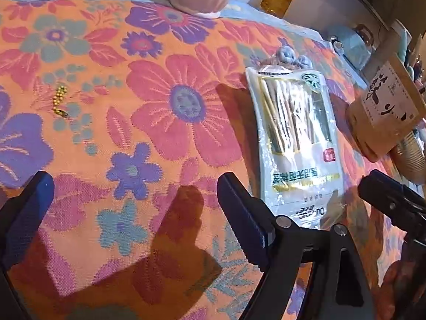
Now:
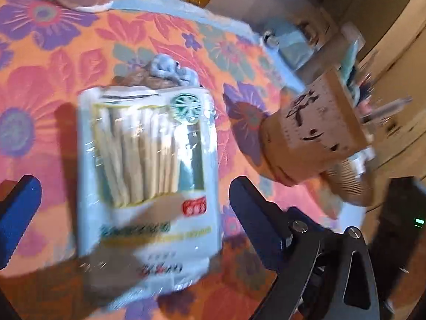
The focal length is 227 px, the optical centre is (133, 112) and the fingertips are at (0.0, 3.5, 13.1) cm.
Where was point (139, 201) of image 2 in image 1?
[296, 149]
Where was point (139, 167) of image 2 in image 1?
[292, 123]
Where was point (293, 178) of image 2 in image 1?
[376, 153]
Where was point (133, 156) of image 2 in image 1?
[288, 115]
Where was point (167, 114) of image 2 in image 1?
[302, 85]
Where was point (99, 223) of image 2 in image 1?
[272, 169]
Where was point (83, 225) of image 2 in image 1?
[263, 170]
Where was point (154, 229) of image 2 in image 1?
[307, 173]
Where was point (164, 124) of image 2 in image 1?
[302, 92]
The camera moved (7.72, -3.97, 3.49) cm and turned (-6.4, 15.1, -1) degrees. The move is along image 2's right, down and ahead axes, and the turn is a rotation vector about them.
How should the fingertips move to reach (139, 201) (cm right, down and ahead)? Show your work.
Match in image 1: (296, 149)
Lens distortion: too large to triangulate
Depth ≈ 12.7 cm
Right of the camera ≈ 0.4 cm
Down from the camera ≈ 5.3 cm
Offset = (right, down, depth) − fingertips = (0.4, 5.3, 12.7) − (0.0, 3.5, 13.1) = (0.4, 1.8, -0.4) cm
Between the fingers? maybe
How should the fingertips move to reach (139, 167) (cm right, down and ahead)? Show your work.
Match in image 1: (292, 123)
Lens distortion: too large to triangulate
Depth ≈ 13.3 cm
Right of the camera = (x − centre x) × depth ÷ focal length = (139 − 133) × 13.3 ÷ 227 = 0.4 cm
Down from the camera = (y − centre y) × depth ÷ focal length = (167 − 112) × 13.3 ÷ 227 = 3.2 cm
Offset = (right, down, depth) − fingertips = (0.4, 3.2, 13.3) − (0.0, 3.5, 13.1) = (0.4, -0.3, 0.2) cm
Between the fingers? yes
